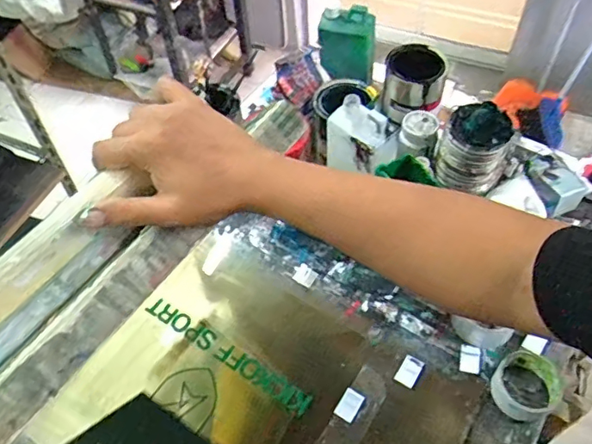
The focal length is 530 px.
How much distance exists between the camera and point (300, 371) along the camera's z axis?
2.513ft

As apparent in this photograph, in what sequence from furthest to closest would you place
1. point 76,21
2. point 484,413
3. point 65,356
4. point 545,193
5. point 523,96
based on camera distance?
point 523,96 → point 76,21 → point 545,193 → point 484,413 → point 65,356

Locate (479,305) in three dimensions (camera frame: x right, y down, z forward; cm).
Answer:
(14.5, 6.5, 41.3)

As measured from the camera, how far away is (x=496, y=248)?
15.47 inches

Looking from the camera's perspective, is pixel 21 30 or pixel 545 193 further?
pixel 21 30

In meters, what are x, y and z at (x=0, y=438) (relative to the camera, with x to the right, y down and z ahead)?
(-0.192, 0.141, 0.349)

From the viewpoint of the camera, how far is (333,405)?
741 millimetres

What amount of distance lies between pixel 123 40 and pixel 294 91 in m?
1.530

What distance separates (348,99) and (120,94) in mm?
1917

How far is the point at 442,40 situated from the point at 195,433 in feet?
7.138

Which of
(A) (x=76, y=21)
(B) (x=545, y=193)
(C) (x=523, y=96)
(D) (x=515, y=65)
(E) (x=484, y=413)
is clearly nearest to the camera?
(E) (x=484, y=413)

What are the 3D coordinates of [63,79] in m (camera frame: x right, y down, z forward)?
(-1.038, -0.636, 2.390)

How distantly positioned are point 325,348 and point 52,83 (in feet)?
7.077

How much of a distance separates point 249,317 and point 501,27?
209.9cm

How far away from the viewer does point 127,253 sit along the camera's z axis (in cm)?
40.8

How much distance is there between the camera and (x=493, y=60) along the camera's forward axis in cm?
254.1

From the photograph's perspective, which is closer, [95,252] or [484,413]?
[95,252]

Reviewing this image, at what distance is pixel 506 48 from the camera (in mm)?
2467

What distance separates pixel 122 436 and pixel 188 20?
168.9 centimetres

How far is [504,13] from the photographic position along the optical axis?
225.1 centimetres

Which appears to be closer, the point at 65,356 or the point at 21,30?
the point at 65,356

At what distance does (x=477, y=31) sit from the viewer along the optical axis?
7.746 feet

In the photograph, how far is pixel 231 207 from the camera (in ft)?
1.329
